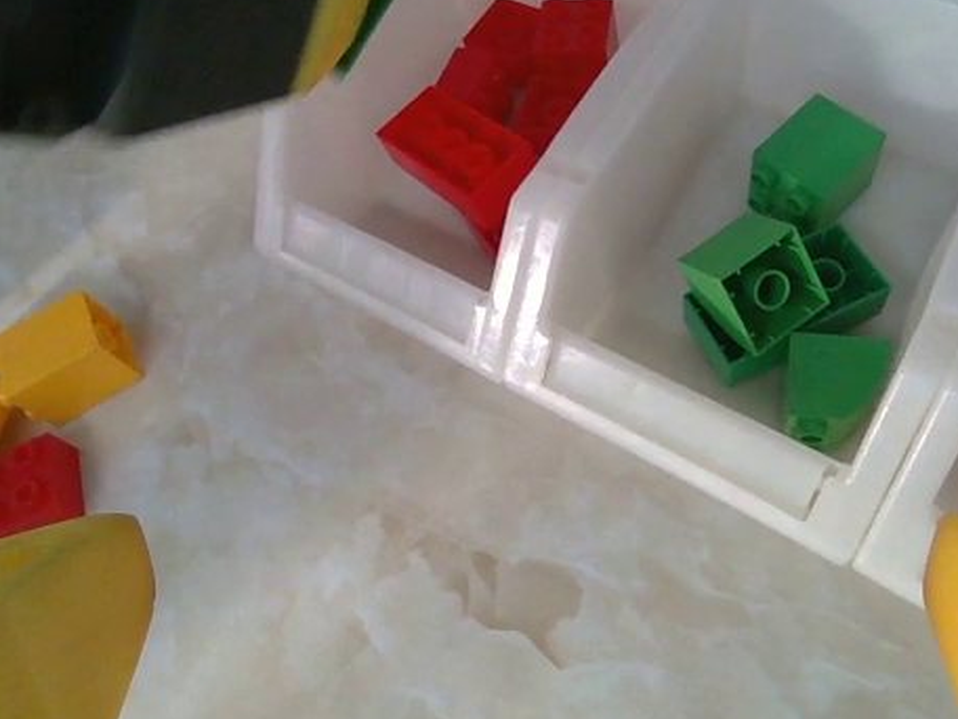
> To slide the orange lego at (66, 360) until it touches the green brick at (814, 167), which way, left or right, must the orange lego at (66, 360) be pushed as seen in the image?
right
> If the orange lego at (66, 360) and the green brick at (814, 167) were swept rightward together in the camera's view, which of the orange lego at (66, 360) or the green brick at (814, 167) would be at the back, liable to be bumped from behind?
the orange lego
